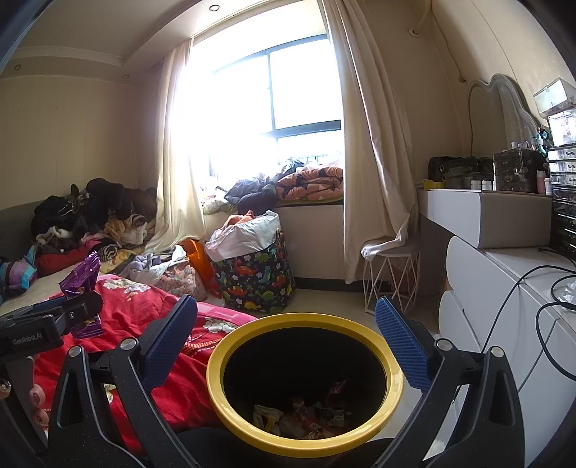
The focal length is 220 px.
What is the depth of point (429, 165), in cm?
115.6
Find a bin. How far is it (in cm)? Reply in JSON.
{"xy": [277, 358], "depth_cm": 36.6}
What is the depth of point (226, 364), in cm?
27.7
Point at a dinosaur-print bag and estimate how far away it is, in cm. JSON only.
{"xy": [256, 280], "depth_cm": 132.4}
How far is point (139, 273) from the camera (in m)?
1.278
